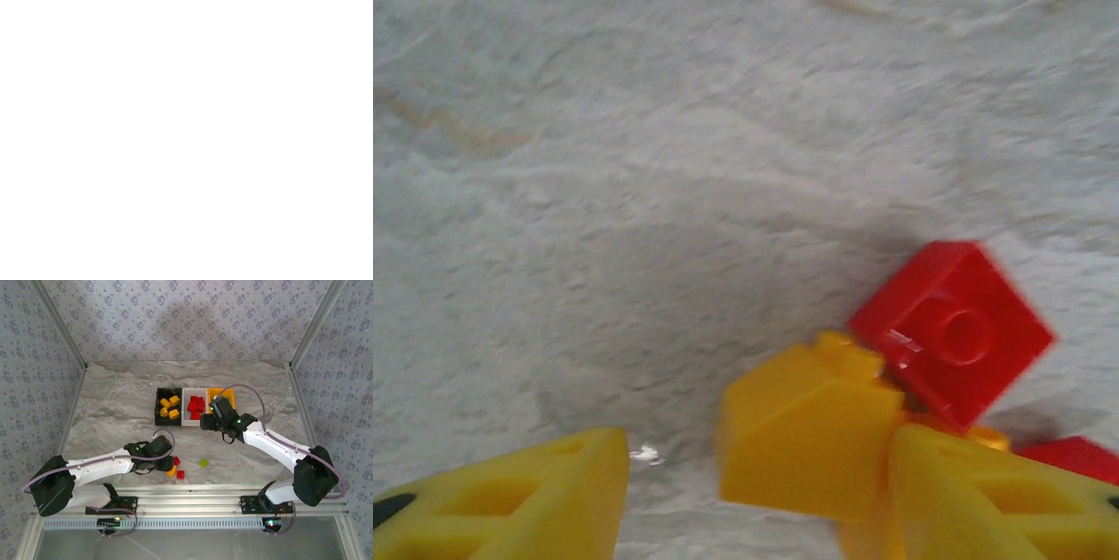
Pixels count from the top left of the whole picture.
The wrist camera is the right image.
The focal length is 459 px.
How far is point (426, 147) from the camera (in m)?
0.105
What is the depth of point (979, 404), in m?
0.103
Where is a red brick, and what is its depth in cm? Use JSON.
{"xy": [952, 333], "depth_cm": 10.4}
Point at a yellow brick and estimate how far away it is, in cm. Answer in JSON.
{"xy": [810, 433], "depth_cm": 9.2}
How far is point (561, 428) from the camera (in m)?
0.115
